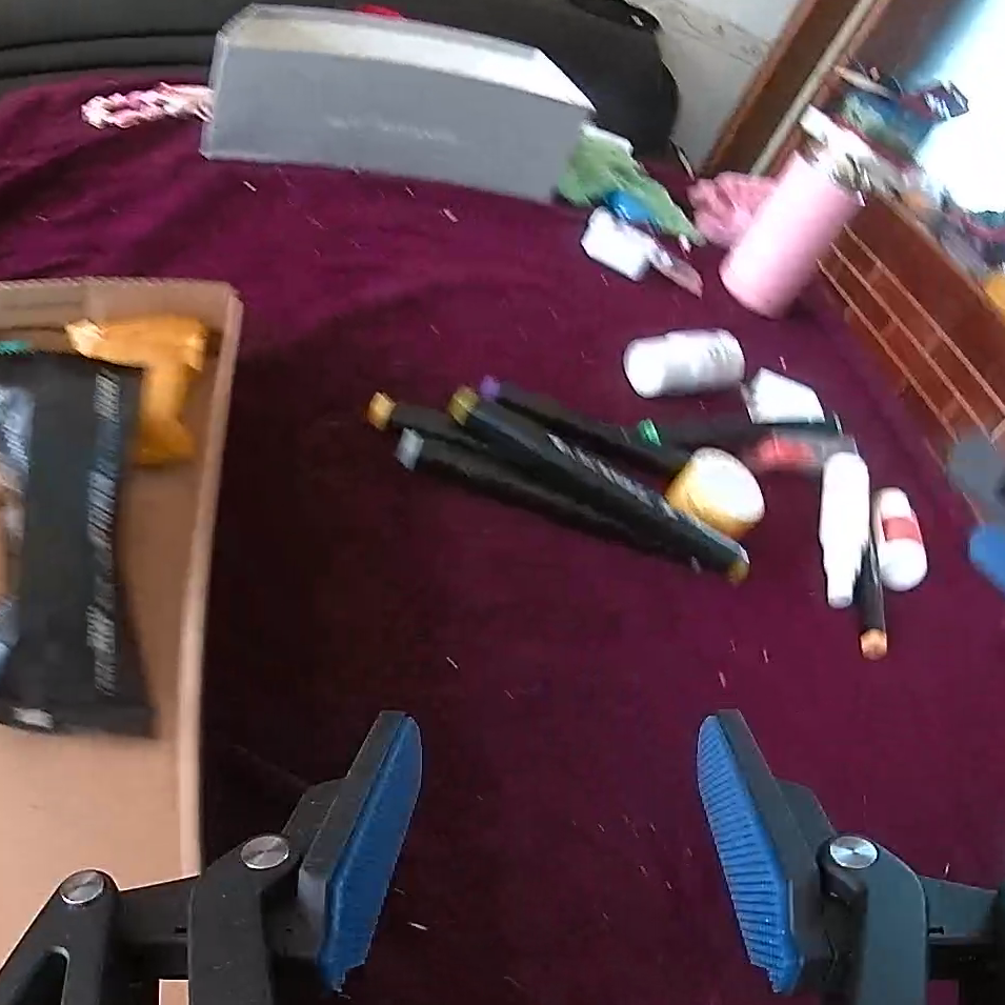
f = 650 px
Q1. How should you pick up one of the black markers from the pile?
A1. Close the fingers gently across the middle of its barrel and lift slowly so the others don't roll away.

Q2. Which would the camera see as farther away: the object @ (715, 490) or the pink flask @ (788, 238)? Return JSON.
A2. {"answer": "pink flask"}

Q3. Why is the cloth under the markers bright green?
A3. It isn't green; the cloth under the markers is a dark maroon or purple.

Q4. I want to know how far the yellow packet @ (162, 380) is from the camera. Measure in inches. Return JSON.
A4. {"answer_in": 8.3}

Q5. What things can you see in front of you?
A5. I can see black markers with coloured ends, several white containers, a pink cylinder, a long grey box, and a cardboard box holding a black packet and a yellow-orange one.

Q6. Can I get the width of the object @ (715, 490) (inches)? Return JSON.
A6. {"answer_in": 1.8}

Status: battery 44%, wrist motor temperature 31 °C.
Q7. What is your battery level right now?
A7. 44%

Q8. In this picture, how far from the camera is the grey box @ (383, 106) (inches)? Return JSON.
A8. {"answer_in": 14.3}

